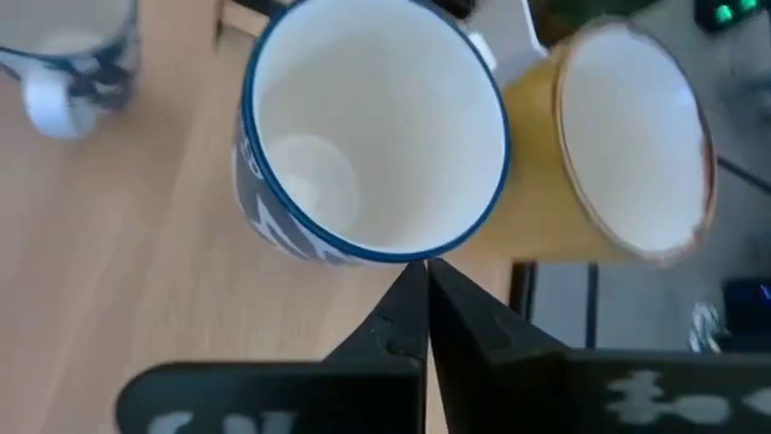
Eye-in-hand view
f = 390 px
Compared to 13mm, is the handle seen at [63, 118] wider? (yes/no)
yes
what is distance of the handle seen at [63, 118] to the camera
The camera is 207mm from the handle seen at [63, 118].
